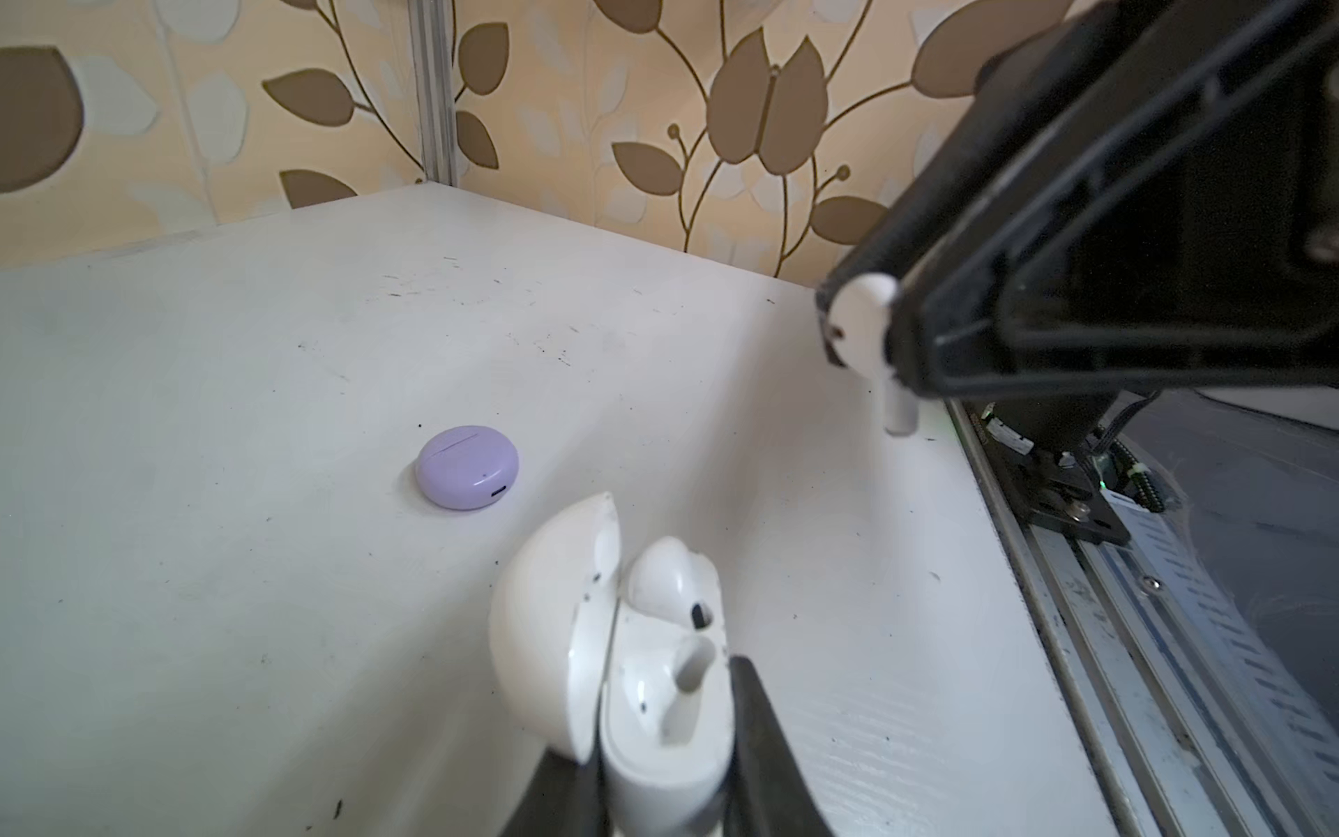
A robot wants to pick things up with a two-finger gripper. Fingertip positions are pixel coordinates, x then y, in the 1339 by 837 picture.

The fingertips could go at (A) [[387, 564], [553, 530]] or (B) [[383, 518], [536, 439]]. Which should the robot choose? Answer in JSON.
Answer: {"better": "B", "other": "misses"}

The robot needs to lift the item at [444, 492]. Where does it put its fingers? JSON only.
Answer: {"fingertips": [[393, 485], [538, 466]]}

